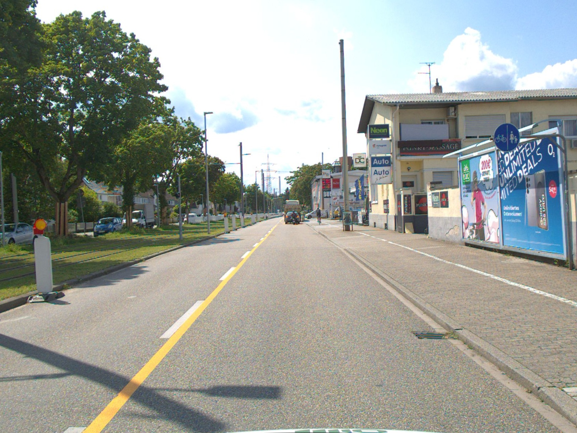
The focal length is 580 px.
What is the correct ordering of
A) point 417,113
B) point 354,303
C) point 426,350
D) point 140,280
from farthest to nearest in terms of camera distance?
point 417,113 > point 140,280 > point 354,303 > point 426,350

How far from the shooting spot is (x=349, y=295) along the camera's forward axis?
11.0 meters

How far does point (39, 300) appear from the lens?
11440 mm

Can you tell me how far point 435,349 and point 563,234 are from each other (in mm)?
7792

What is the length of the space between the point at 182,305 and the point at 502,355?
550 centimetres

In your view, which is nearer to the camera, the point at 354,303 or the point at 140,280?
the point at 354,303

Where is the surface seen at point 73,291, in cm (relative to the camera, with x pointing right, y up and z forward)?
(-476, -156, 1305)

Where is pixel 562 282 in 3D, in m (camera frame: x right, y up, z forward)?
(4.96, -1.15, 10.39)

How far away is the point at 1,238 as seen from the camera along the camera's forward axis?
96.8 feet

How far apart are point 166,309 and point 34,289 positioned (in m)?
4.66

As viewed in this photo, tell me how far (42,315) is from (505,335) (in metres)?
7.24

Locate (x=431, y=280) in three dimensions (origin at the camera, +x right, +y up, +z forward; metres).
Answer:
(2.98, -1.28, 12.09)

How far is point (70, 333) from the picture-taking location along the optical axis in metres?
7.89

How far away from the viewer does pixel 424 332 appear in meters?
7.63

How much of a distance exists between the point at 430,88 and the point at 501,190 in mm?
24225

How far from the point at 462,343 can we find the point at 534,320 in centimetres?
135

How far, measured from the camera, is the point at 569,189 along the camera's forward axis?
12.5m

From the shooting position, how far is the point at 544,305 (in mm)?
8534

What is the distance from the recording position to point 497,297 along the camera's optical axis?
948 cm

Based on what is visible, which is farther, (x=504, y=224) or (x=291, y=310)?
(x=504, y=224)

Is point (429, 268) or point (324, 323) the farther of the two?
point (429, 268)

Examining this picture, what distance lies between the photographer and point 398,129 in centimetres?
3397

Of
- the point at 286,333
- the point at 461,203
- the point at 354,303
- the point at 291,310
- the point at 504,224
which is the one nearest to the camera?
the point at 286,333
